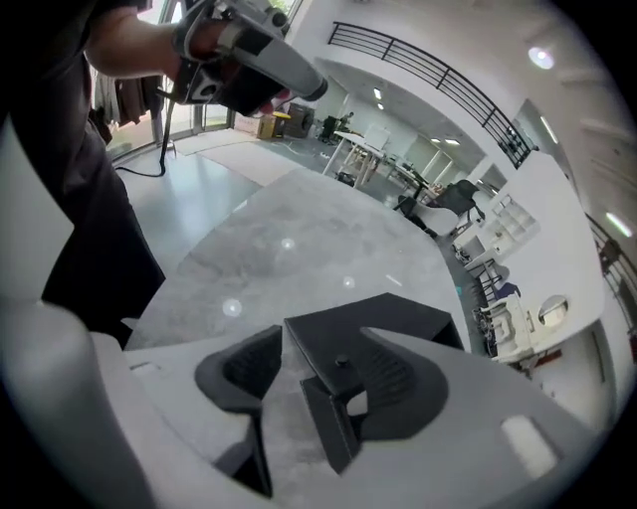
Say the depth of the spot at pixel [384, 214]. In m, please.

0.498 m.

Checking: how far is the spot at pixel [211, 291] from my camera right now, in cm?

17.6 cm.

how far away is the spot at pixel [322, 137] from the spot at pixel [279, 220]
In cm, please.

539.4 cm.

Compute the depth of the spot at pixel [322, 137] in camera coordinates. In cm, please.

419.8 cm.

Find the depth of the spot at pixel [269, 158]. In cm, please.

200.4 cm.

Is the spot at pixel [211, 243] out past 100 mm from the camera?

Yes.

